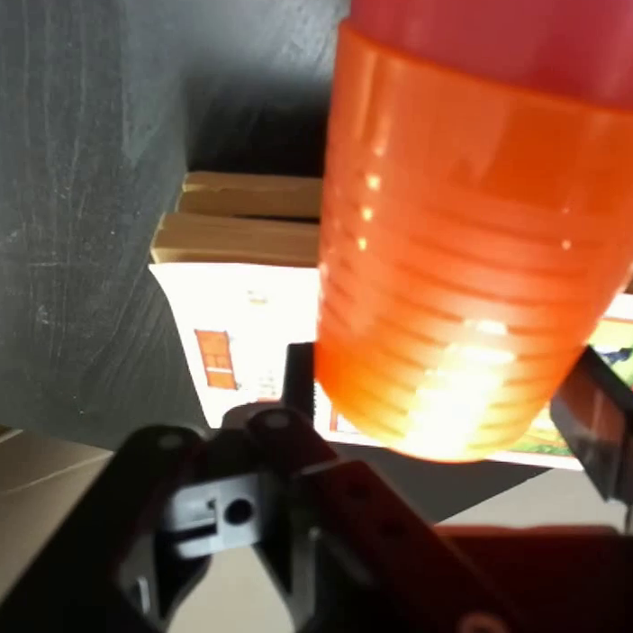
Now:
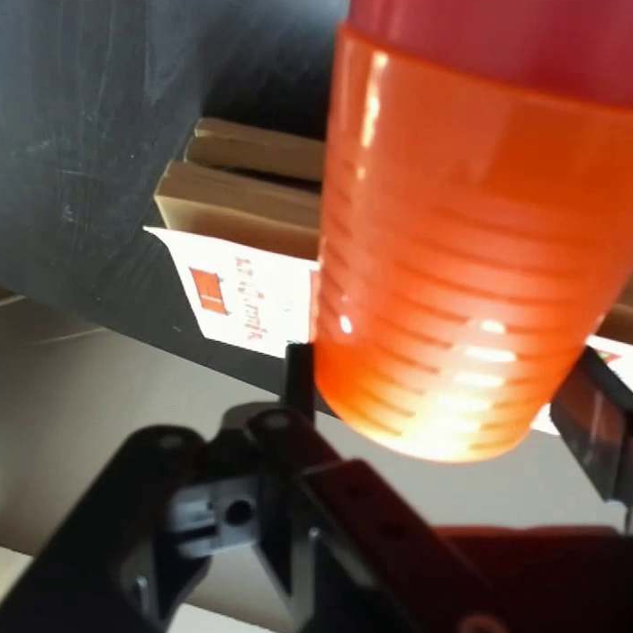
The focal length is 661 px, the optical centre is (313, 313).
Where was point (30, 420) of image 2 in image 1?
[7, 579]
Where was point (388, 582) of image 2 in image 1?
on the gripper
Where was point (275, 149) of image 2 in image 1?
[273, 192]
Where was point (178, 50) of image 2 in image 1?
[158, 98]
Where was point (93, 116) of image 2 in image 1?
[66, 193]
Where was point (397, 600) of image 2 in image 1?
on the gripper
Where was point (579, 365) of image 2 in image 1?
on the gripper
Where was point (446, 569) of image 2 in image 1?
on the gripper
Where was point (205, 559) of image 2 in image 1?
on the gripper
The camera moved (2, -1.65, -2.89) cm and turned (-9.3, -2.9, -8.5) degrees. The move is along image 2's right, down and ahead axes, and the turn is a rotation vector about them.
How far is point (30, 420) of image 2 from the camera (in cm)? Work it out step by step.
Match in image 1: (7, 579)
Lens distortion: small
Without the rotation = (7, 579) rotated by (9.3, 2.9, 8.5) degrees = (33, 415)
Disparity in y = 415 - 420 = -5 px, too small to triangulate
Estimated depth ≈ 130.2 cm
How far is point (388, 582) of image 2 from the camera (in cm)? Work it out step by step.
Match in image 1: it moves with the camera, so can't triangulate
Estimated depth ≈ 7.5 cm
